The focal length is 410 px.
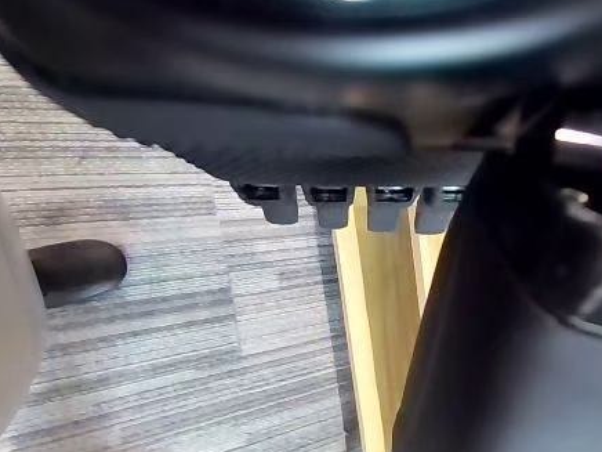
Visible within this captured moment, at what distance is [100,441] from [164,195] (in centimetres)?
30.8

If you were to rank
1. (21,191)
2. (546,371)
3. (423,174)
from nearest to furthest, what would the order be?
(546,371)
(423,174)
(21,191)

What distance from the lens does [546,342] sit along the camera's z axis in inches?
1.37

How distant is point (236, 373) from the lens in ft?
1.863

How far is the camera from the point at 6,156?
0.506 m

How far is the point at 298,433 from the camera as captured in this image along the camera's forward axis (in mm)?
591

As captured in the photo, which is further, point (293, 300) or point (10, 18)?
point (293, 300)

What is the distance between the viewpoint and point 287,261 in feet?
1.986

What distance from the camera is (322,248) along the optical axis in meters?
0.627

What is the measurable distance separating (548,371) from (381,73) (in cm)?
3.5

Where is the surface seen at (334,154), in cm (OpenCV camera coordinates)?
(0.5, -1.0, 5.8)

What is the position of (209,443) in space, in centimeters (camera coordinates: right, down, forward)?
(-12.5, 29.2, 54.7)

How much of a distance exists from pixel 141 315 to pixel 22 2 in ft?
1.744

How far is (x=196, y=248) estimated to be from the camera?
22.19 inches

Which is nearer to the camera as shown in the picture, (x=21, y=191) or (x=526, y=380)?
(x=526, y=380)

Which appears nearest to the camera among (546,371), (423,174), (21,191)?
(546,371)

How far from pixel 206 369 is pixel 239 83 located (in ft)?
1.838

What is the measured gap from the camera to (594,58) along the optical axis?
40mm

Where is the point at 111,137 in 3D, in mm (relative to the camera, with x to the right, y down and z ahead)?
(-218, -99, 542)

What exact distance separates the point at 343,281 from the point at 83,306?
12.08 inches

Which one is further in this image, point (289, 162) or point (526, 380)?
point (289, 162)

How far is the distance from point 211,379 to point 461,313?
1.858 feet

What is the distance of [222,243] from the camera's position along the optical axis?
57.6 cm
